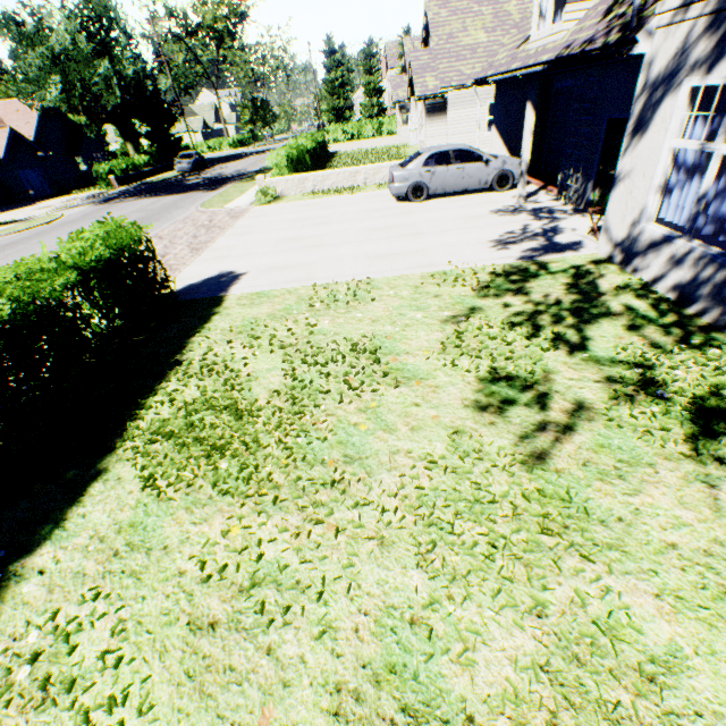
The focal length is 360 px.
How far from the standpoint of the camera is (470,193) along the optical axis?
13531 mm

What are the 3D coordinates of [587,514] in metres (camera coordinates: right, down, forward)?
(1.91, 1.29, 3.10)

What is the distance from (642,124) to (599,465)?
19.9 feet

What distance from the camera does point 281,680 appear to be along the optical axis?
2447mm

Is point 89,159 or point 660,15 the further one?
point 89,159

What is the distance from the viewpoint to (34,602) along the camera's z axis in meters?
3.07

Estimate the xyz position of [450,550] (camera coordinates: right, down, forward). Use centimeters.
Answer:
(73, 156, 301)

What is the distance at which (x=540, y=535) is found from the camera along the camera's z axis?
3.02 meters

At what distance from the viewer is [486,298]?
21.6 feet

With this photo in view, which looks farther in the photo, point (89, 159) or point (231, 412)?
point (89, 159)

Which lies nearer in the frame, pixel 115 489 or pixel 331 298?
pixel 115 489

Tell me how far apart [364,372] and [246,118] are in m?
66.3

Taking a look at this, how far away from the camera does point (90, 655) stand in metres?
2.71

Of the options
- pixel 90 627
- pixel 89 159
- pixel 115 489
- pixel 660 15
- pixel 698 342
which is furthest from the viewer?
pixel 89 159

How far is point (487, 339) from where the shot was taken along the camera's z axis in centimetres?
549

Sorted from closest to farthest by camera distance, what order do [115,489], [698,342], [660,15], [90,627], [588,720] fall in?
1. [588,720]
2. [90,627]
3. [115,489]
4. [698,342]
5. [660,15]

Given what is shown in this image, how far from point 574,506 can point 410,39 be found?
4336 centimetres

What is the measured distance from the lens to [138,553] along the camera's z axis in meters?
3.33

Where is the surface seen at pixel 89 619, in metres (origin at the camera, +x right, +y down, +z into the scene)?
(-2.19, 2.06, 2.91)

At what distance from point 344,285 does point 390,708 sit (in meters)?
6.71

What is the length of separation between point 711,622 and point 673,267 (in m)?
5.26

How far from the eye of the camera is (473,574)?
2840 millimetres

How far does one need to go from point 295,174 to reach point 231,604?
1962 centimetres
